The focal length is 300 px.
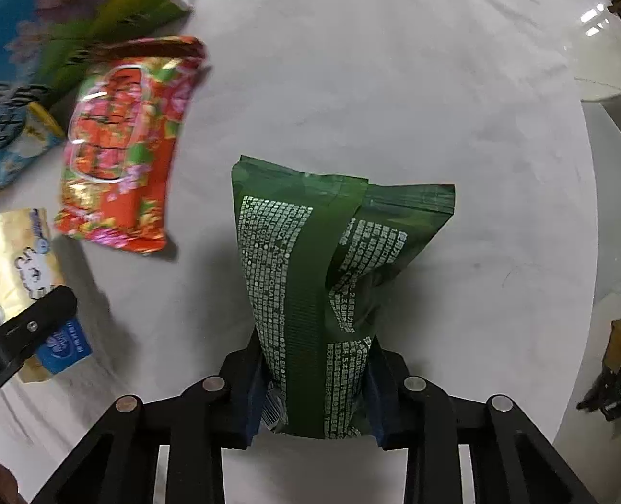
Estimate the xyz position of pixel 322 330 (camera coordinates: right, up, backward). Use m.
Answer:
(0.003, -0.023, -0.083)

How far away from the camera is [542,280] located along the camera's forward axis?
129mm

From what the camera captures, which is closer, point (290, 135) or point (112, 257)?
point (290, 135)

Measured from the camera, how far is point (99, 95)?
0.121 metres

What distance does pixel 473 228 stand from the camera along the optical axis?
0.129m

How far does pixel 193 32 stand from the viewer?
122 mm

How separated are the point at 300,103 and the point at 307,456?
0.215 m

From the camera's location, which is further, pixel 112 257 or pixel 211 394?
pixel 112 257

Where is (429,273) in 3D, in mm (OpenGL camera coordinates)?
(58, -10, -136)

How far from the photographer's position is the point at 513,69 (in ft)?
0.352

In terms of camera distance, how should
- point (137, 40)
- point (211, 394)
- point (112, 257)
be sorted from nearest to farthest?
point (211, 394), point (137, 40), point (112, 257)

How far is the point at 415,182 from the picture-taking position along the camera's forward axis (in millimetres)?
128

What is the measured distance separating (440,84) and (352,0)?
65 mm

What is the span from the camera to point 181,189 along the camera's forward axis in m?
0.141

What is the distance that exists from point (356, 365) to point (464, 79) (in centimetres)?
13.9

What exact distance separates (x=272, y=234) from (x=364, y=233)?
2.5cm

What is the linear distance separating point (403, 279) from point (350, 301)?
0.062 metres

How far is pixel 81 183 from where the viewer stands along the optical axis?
12.9 centimetres

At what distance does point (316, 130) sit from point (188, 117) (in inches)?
2.69

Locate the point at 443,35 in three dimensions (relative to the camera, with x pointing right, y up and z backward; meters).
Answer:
(0.068, 0.111, -0.109)

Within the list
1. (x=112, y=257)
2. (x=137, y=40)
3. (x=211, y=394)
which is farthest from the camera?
(x=112, y=257)

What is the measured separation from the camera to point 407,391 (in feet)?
0.233

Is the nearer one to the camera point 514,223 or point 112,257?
point 514,223
